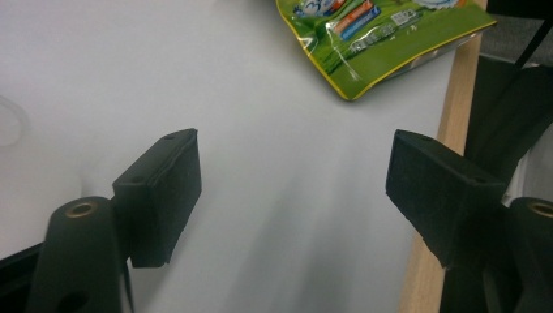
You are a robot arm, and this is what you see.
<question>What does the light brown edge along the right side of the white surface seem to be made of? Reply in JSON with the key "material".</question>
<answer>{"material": "wood"}</answer>
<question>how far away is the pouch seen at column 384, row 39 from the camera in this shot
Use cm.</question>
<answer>16.8 cm</answer>
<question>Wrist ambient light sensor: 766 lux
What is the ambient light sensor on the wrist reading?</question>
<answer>766 lux</answer>
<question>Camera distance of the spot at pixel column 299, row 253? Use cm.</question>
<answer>12.6 cm</answer>
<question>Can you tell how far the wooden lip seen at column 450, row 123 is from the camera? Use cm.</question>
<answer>16.2 cm</answer>
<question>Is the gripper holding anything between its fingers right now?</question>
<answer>No, it's empty.</answer>
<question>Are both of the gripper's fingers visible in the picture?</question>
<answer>Yes, both are visible.</answer>
